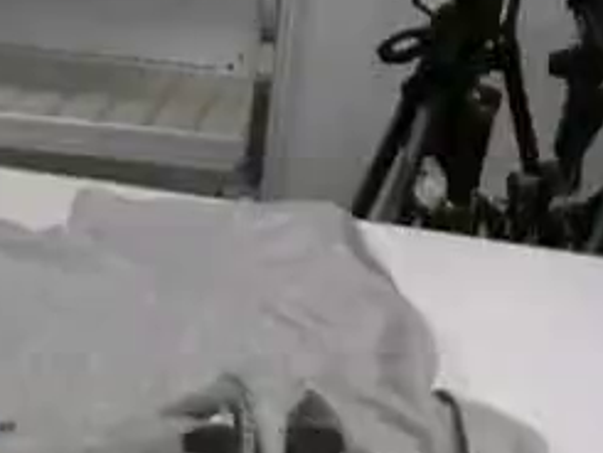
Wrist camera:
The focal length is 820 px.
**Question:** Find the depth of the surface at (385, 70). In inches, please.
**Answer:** 55.9 in

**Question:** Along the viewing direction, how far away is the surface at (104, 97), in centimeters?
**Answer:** 106.7 cm

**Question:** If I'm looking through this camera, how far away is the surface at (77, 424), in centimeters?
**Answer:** 28.2 cm

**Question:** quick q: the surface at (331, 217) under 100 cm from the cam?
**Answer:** Yes

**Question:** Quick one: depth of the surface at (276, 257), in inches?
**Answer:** 18.1 in

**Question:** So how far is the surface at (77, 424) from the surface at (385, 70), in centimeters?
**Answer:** 120.6 cm

